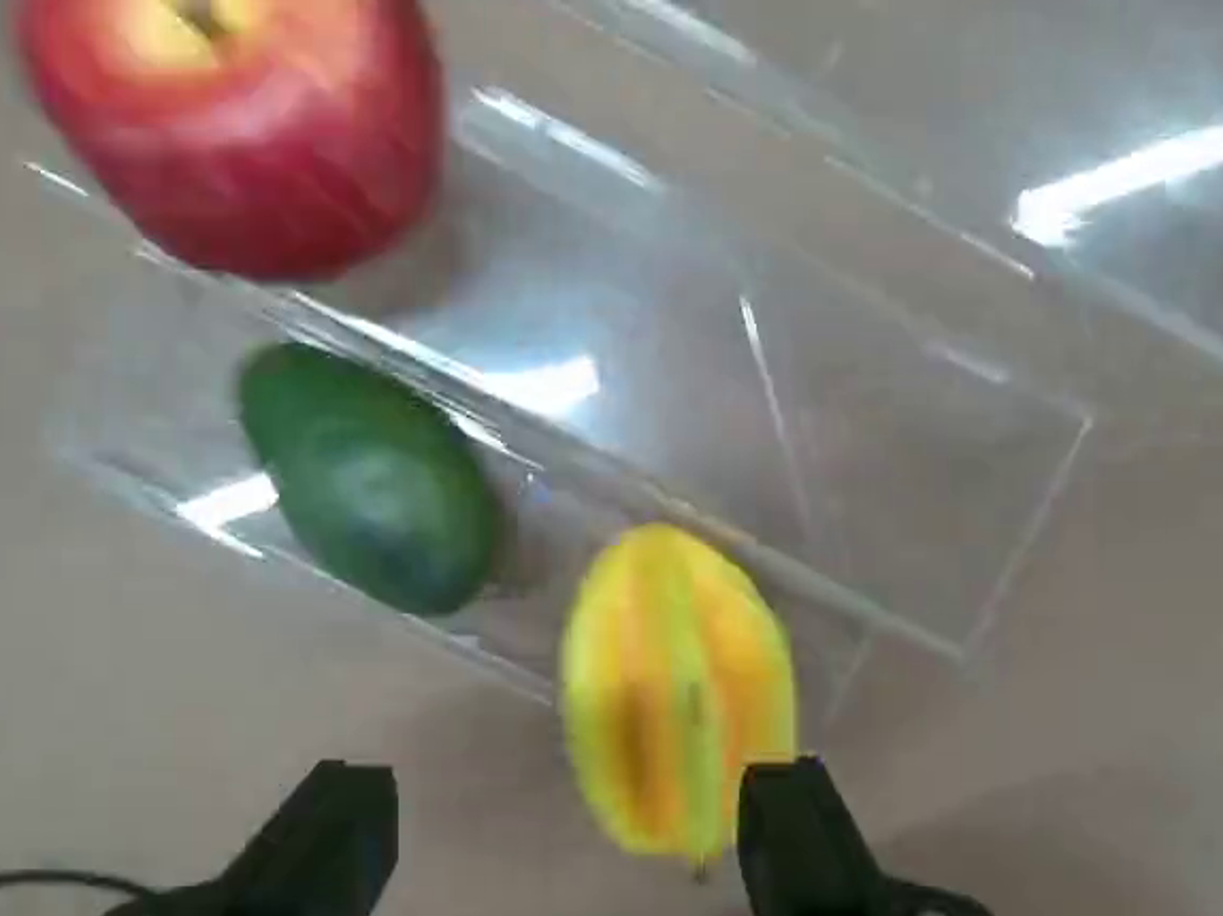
> length the green avocado @ 369,480 please
Roughly is fine.
9 centimetres
> How far away does the red apple @ 237,126 sit from the point where this was shot? Roughly is fine.
15 centimetres
> Please check if the green avocado @ 369,480's width goes beyond 10 centimetres.
no
